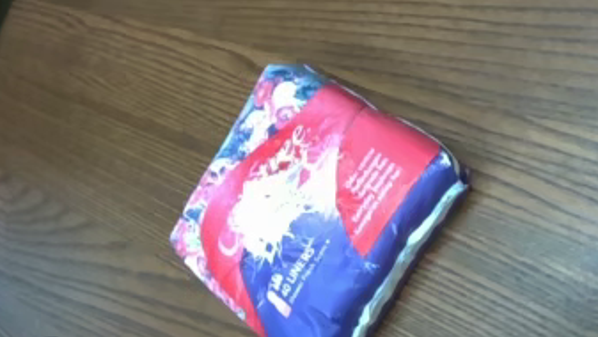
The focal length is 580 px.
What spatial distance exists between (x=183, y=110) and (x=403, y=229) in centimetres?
22.1

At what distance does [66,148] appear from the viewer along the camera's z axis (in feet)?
1.661

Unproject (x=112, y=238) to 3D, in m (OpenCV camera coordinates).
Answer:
(-0.142, 0.054, 0.456)

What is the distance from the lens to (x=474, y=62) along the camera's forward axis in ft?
1.026

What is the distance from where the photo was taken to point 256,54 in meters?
0.403

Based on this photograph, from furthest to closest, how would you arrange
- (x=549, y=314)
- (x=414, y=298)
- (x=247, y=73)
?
(x=247, y=73)
(x=414, y=298)
(x=549, y=314)

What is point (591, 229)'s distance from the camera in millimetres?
267

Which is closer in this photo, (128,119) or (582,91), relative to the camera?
(582,91)

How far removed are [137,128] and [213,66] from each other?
0.084m

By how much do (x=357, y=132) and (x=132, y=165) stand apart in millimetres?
233

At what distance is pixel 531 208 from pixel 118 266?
0.307 meters

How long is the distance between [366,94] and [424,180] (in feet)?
0.323

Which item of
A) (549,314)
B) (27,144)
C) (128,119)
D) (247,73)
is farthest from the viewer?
(27,144)

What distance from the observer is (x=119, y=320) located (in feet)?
1.440

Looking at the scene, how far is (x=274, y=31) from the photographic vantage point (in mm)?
397

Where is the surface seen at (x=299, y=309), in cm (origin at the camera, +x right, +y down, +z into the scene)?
(0.1, 7.0, 28.8)

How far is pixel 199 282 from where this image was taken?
401 millimetres

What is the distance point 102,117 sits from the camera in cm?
48.5

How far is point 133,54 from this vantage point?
1.560 feet

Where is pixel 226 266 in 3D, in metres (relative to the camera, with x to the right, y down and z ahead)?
(-0.038, 0.053, 0.315)

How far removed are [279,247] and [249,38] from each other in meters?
0.175

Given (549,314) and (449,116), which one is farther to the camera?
(449,116)

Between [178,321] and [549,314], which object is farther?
[178,321]
